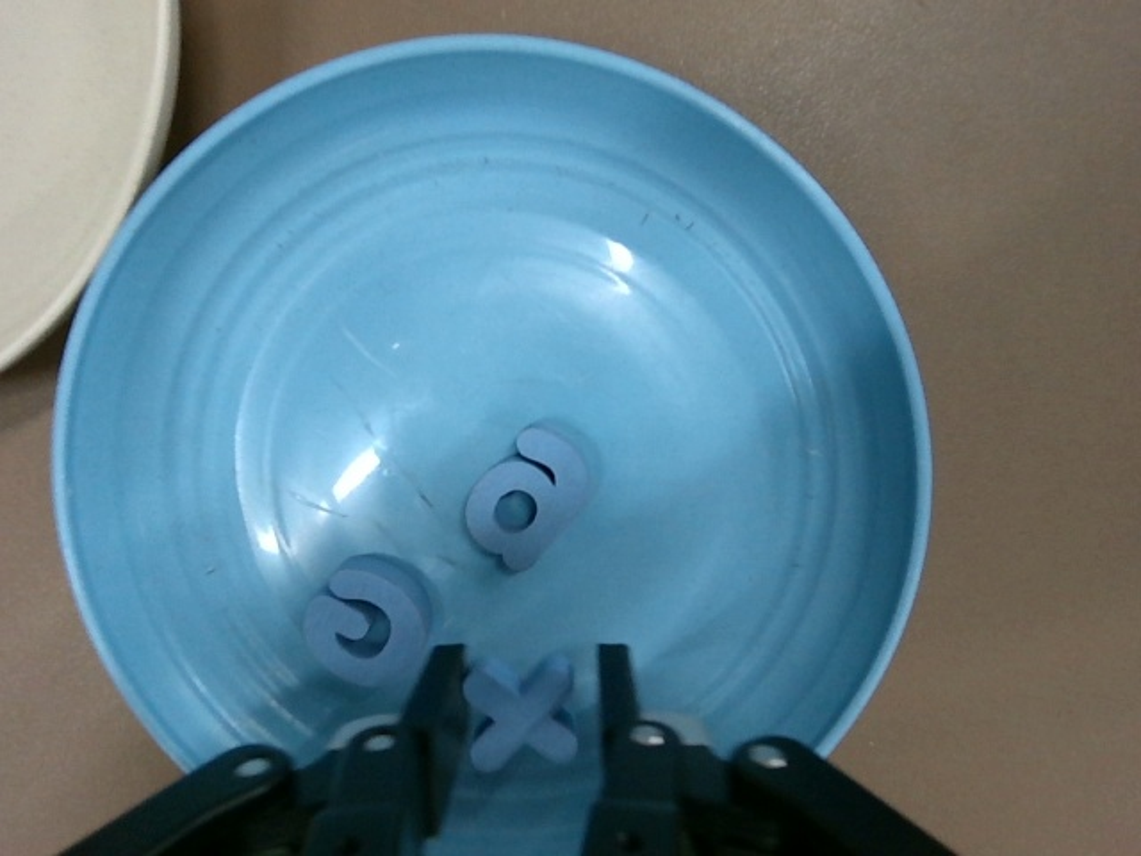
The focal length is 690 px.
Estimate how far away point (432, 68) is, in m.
0.14
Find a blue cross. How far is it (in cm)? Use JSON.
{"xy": [525, 712], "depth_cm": 15.6}
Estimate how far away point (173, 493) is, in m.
0.17
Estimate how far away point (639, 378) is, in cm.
17.2
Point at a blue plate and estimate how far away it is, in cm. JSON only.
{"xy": [446, 245], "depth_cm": 16.9}
